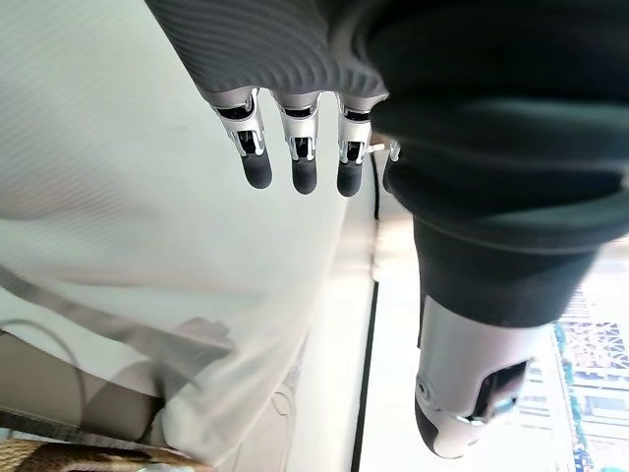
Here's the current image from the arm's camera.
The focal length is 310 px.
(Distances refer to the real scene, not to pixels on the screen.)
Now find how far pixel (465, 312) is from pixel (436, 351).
Best guess: 2.3 centimetres.
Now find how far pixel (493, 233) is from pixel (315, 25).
Best guess: 5.4 centimetres.
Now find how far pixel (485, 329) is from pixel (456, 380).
Best guess: 3.0 centimetres.
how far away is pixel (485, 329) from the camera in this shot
I'd estimate 8.5 centimetres.
